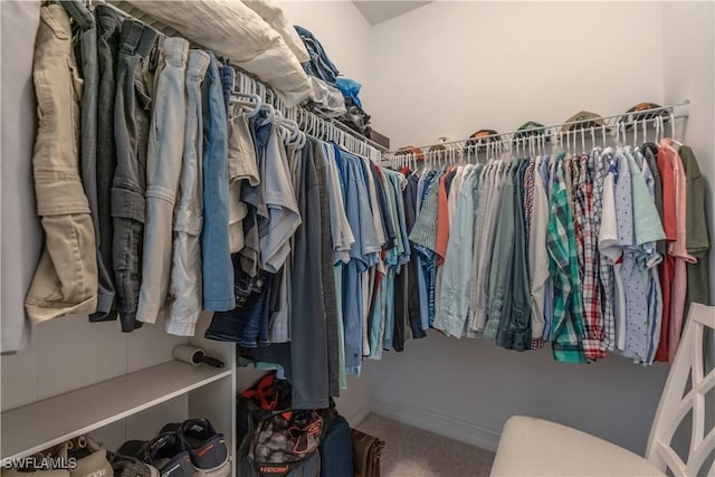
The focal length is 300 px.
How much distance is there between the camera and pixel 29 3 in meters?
0.50

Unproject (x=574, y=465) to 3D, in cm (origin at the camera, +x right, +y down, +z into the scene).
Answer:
(67, 70, 94)

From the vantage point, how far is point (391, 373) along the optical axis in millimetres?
2139

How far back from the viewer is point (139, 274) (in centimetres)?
62

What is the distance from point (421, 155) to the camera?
184cm

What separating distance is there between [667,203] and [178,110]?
1.54m

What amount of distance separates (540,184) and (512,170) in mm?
130

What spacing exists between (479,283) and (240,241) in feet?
3.16

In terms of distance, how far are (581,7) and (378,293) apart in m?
1.85

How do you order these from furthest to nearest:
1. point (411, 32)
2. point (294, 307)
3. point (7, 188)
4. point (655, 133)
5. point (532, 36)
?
point (411, 32)
point (532, 36)
point (655, 133)
point (294, 307)
point (7, 188)

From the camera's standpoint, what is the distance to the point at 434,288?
55.5 inches

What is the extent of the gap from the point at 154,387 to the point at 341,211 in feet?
2.57

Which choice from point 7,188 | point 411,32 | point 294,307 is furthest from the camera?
point 411,32

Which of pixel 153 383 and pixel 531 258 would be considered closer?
pixel 153 383

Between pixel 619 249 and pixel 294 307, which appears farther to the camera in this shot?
pixel 619 249

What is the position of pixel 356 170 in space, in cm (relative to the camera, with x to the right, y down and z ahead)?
(0, -26, 114)

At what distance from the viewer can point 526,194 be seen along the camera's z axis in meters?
1.25

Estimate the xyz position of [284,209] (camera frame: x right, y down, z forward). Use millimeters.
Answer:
(-199, -79, 830)

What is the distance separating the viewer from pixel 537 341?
3.91ft

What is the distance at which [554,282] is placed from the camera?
1.17 m

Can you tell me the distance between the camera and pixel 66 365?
2.95 feet

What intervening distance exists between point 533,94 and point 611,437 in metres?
1.84
